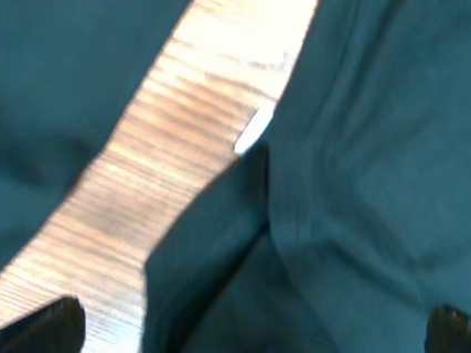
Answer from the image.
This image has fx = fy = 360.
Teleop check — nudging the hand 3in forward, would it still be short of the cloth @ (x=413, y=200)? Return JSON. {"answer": true}
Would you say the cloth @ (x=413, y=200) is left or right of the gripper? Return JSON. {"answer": "right"}
